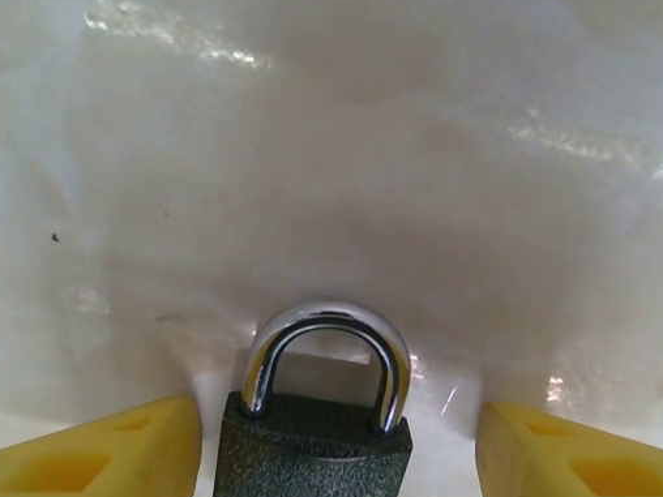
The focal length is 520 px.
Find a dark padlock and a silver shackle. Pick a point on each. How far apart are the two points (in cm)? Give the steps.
Dark padlock: pixel (309, 470), depth ≈ 8.5 cm
Silver shackle: pixel (312, 316), depth ≈ 8.1 cm
Gap across the image ≈ 2.6 cm
Depth gap = 8.5 − 8.1 = 0.4 cm
Straight-line distance = √(gap across the image² + depth gap²) = √(2.6² + 0.4²) = 2.6 cm
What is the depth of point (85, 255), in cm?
8.3
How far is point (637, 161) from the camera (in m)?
0.08
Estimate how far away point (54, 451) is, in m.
0.07
